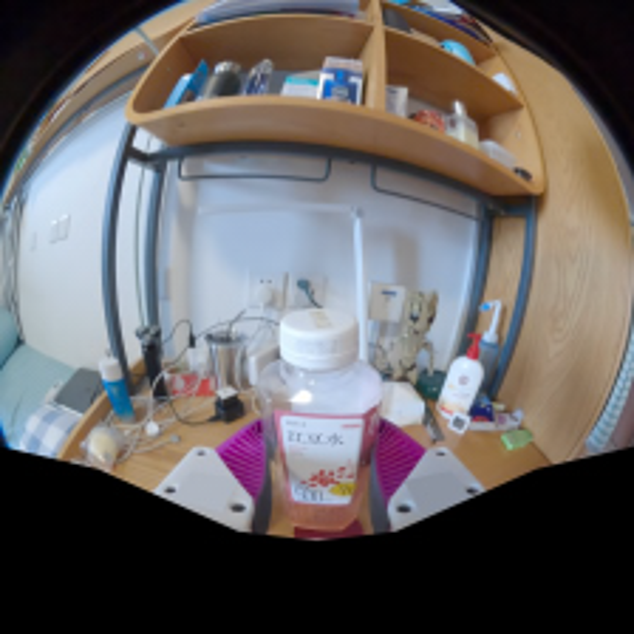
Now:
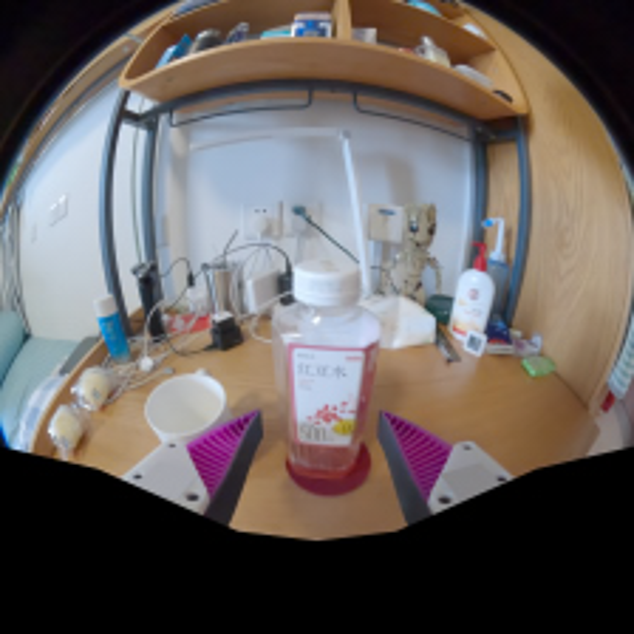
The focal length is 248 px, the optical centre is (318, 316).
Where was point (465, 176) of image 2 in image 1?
[467, 255]
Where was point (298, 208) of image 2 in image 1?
[303, 281]
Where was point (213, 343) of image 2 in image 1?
[216, 415]
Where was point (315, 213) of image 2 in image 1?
[319, 288]
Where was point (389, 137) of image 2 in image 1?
[398, 211]
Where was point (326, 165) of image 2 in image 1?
[335, 240]
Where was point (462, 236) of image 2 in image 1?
[458, 311]
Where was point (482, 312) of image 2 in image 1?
[469, 395]
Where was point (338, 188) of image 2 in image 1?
[343, 264]
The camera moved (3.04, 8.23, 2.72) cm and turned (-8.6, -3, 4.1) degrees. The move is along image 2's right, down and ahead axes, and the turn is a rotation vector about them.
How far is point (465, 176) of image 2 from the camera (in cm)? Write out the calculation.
Same point in image 1: (467, 255)
Lens distortion: too large to triangulate
Depth by eye ≈ 49.3 cm
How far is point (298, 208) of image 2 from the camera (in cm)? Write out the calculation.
Same point in image 1: (303, 281)
Lens distortion: too large to triangulate
Depth by eye ≈ 50.5 cm
